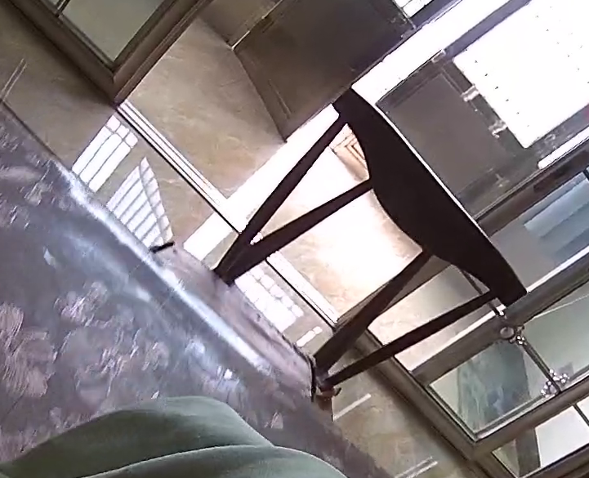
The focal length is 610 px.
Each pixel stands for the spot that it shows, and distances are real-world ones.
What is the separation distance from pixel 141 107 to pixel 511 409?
1.921 meters

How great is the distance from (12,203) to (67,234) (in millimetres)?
44

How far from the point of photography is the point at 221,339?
1.461 feet

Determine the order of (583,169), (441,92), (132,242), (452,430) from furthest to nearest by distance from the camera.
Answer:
1. (441,92)
2. (452,430)
3. (583,169)
4. (132,242)

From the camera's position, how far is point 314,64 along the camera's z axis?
314.1 cm

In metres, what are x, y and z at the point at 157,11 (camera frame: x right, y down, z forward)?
(-0.489, -0.822, 2.039)

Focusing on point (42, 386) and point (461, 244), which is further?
point (461, 244)

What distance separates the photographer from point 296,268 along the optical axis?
234.4 cm

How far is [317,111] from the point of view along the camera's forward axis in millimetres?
3151

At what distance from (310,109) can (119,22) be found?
51.04 inches

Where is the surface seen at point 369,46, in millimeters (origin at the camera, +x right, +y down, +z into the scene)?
(358, -994, 3024)

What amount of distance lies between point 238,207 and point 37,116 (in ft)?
2.801

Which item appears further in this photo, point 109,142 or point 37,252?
point 109,142

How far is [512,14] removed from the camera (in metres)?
2.719

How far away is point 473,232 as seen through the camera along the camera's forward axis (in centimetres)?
102.6

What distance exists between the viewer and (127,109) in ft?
7.205

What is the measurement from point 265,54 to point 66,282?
9.966ft

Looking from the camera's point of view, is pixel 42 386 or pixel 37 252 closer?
pixel 42 386

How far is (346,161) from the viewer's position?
301.7 centimetres

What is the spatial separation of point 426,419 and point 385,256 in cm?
70.1

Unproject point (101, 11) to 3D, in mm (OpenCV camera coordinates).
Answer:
(-715, -867, 2099)

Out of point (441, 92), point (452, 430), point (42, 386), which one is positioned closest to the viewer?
point (42, 386)

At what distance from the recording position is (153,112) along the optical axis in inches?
91.69
